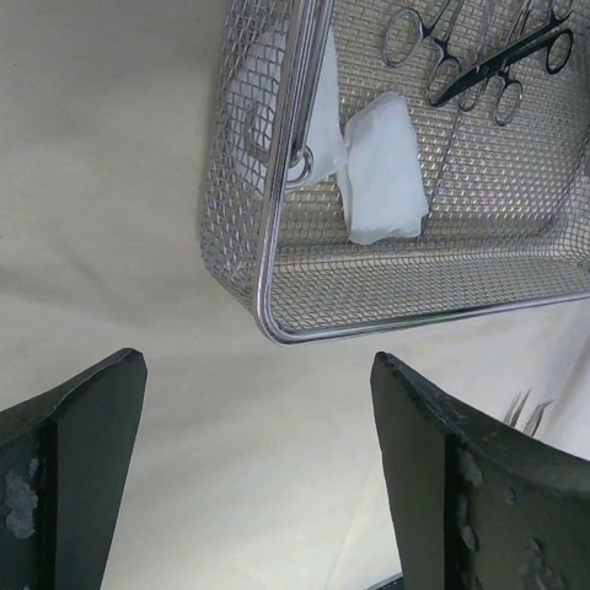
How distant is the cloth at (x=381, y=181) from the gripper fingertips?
Around 16.6cm.
